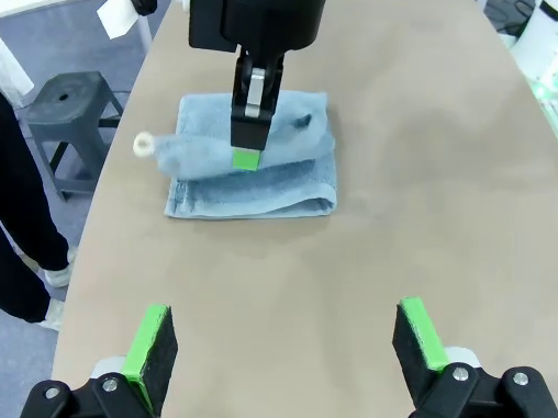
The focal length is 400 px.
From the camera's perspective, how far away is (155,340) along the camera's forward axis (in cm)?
10.9

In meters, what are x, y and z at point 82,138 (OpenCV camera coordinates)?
(-0.656, -0.233, 1.211)

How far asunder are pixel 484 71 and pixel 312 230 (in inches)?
15.55

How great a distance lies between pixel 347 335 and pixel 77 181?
1.392 metres

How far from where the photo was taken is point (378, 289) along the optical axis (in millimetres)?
355

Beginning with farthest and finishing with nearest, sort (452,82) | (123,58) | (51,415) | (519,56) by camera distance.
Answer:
1. (123,58)
2. (519,56)
3. (452,82)
4. (51,415)

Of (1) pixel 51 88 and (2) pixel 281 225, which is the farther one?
(1) pixel 51 88

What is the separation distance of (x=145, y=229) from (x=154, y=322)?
29.3cm

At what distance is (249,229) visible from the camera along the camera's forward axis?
391 mm

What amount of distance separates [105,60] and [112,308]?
2.053 m

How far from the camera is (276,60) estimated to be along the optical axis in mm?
255

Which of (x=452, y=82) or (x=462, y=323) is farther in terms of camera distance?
(x=452, y=82)

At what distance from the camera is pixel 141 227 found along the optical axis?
15.51 inches

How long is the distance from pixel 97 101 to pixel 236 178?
105.6cm

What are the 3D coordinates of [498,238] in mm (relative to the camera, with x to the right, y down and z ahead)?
(233, 32, 380)

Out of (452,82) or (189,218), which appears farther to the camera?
(452,82)

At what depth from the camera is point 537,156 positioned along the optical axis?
44.2 centimetres

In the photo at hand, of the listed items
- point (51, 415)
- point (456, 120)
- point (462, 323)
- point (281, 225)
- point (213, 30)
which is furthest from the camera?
point (456, 120)

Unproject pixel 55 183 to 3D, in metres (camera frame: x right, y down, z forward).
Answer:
(-0.878, -0.096, 1.396)

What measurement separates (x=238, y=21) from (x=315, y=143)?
192mm

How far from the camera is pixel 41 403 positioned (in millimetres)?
80

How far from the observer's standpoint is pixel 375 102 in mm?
489

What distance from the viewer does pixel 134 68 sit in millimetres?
1936
